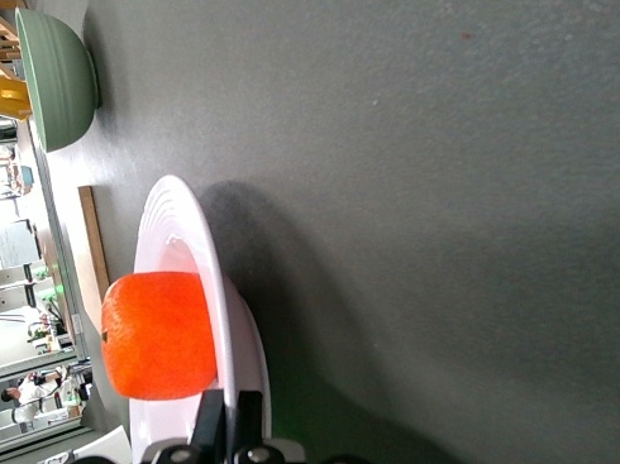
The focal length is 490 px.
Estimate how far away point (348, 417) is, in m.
0.173
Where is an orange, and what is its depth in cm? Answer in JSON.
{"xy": [156, 326], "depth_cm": 20.7}
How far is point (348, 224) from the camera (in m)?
0.152
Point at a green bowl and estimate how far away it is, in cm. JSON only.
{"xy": [57, 65], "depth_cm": 42.6}
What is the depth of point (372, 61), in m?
0.128
